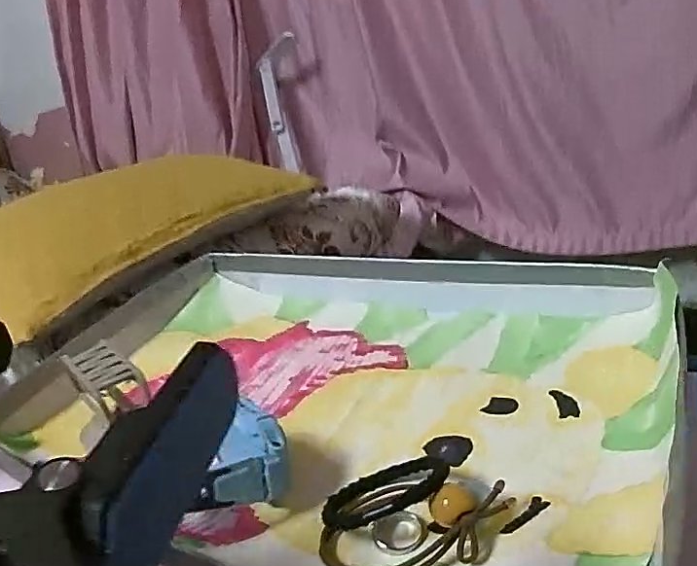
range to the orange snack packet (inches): Not in frame.
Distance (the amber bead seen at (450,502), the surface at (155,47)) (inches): 68.8
